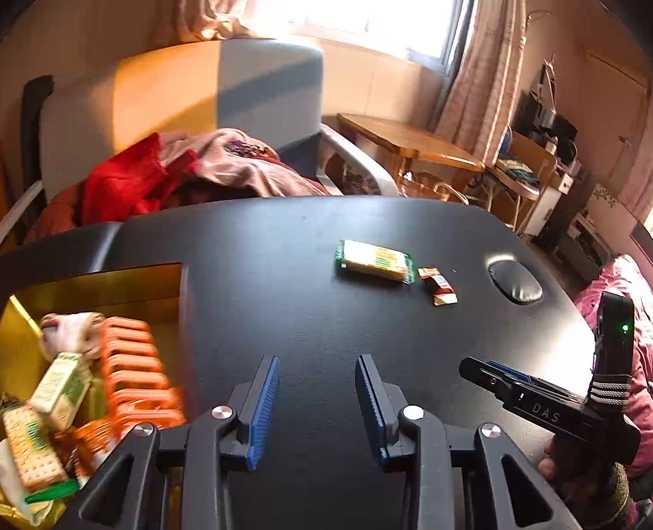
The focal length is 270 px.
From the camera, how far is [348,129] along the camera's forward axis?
1176 millimetres

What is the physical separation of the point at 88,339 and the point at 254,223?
0.286 metres

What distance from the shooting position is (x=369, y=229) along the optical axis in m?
0.436

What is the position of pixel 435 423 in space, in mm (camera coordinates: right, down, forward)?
(34, 47, 66)

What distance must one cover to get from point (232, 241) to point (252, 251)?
37mm

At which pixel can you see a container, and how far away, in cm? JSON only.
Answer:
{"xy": [105, 283], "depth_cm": 21.4}

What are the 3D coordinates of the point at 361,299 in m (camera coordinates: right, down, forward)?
(0.042, 0.042, 0.318)

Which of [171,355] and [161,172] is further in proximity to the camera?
[161,172]

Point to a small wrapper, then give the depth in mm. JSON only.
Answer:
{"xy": [439, 286], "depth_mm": 338}

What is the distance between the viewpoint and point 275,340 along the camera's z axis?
25.6 cm

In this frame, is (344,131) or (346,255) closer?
(346,255)

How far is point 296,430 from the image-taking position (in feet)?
0.630

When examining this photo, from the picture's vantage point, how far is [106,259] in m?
0.296

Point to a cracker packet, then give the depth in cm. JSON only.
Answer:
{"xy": [376, 260], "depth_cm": 35.0}

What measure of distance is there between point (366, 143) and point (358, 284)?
115.0cm

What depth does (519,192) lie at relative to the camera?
1.272 meters

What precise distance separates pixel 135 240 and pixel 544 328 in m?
0.685

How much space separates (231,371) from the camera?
221 mm

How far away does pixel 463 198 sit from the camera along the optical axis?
893 mm

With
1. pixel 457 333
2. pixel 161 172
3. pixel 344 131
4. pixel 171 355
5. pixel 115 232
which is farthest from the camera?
pixel 344 131
